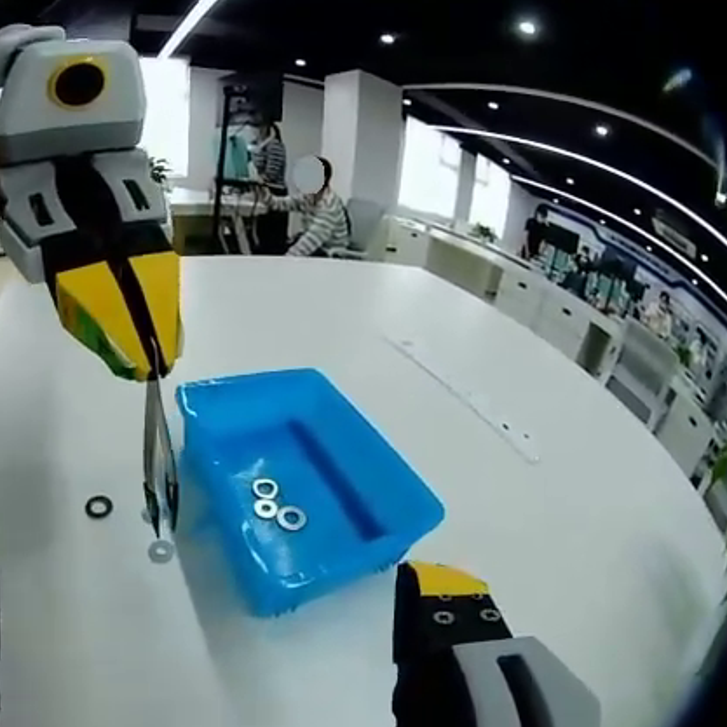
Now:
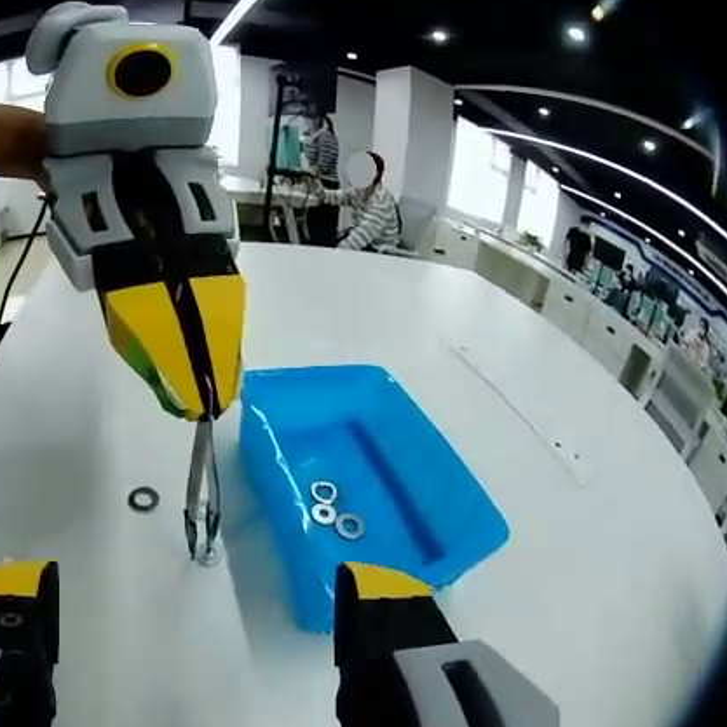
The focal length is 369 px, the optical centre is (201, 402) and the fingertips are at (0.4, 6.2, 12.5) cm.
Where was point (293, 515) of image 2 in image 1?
[235, 511]
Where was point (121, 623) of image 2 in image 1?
[85, 620]
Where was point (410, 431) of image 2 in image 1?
[347, 427]
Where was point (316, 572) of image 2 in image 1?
[258, 563]
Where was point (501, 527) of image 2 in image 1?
[437, 508]
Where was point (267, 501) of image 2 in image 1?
[213, 499]
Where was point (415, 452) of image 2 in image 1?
[353, 446]
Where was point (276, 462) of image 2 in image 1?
[219, 465]
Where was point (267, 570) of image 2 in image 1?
[217, 563]
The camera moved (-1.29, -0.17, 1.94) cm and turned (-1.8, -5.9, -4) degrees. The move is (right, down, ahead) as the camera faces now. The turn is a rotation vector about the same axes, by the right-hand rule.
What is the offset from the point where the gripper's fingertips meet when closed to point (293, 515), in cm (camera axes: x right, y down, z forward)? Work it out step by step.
In image 1: (235, 511)
Lens distortion: too large to triangulate
Estimated depth ≈ 16.7 cm
Right of the camera ≈ 4.4 cm
Down from the camera ≈ 5.4 cm
Offset = (right, down, depth) − fingertips = (4.4, 5.4, 16.7) − (0.4, 6.2, 12.5) = (4.0, -0.8, 4.2) cm
If I closed now, would that point be between the fingertips? no
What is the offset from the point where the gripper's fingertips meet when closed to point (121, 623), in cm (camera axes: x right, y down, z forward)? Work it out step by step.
In image 1: (85, 620)
Lens distortion: too large to triangulate
Estimated depth ≈ 15.8 cm
Right of the camera ≈ -4.0 cm
Down from the camera ≈ 11.1 cm
Offset = (right, down, depth) − fingertips = (-4.0, 11.1, 15.8) − (0.4, 6.2, 12.5) = (-4.4, 4.9, 3.3) cm
If I closed now, would that point be between the fingertips? no
